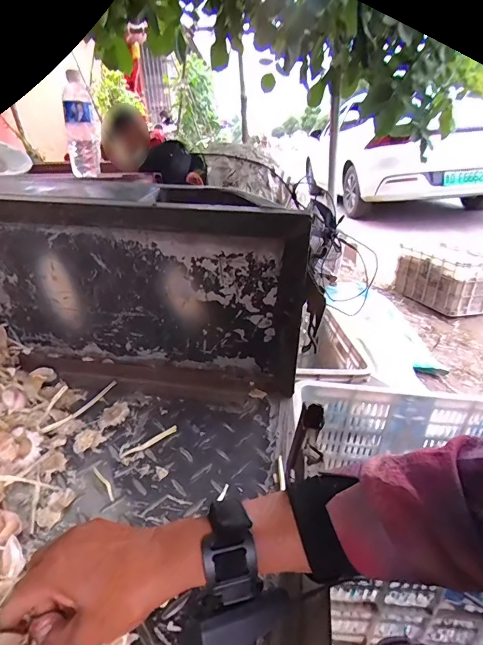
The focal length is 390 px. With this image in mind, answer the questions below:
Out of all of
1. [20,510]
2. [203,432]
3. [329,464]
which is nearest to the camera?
[20,510]

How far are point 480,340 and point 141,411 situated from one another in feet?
5.397

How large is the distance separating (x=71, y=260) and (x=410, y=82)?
1728mm

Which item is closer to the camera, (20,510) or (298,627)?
(298,627)

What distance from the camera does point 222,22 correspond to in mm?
1835

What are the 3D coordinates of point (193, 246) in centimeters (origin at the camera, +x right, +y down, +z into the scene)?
(-5.2, -8.4, 42.6)

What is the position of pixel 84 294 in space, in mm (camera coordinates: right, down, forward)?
(-193, -35, 476)

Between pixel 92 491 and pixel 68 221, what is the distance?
0.294 metres

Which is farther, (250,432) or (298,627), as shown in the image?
(250,432)

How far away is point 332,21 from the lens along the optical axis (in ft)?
5.376

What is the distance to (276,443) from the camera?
444 mm

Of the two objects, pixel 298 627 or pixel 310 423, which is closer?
pixel 298 627

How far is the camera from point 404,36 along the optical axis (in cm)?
171.1

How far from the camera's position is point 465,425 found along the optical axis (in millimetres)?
828

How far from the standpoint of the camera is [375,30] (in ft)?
5.724

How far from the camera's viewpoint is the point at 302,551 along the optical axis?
27.6 cm

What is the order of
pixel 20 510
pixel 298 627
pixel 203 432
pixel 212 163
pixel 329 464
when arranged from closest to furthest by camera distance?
pixel 298 627 < pixel 20 510 < pixel 203 432 < pixel 329 464 < pixel 212 163

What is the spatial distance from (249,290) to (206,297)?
0.052m

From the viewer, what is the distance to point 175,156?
1.023 m

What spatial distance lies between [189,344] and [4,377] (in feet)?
0.820

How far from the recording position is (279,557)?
277mm

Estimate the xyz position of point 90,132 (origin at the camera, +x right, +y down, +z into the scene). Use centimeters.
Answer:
(-34.2, -43.1, 87.8)

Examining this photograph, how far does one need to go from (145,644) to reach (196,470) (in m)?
0.157
